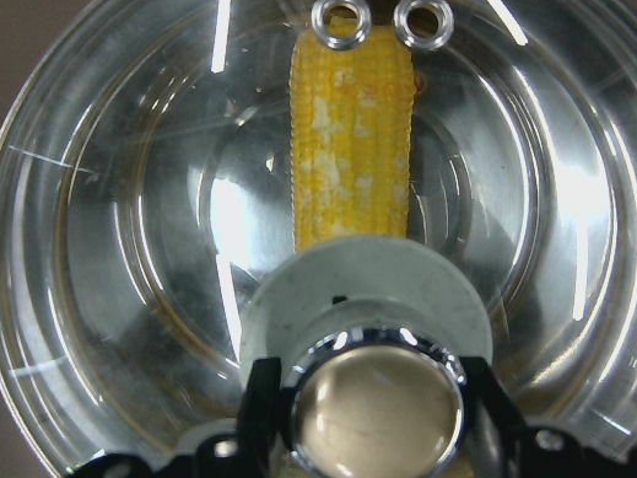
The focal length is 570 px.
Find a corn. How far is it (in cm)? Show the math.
Location: (352, 96)
Endpoints: (292, 139), (408, 137)
Apparent size = √((408 - 292)² + (139 - 137)²) = 116 px
Real size ≈ 4.7 cm
Distance from the camera = focal length · real size / apparent size = 570 · 4.7 / 116 = 23.1 cm
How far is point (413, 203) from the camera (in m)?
0.285
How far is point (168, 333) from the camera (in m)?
0.269
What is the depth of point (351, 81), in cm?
21.2
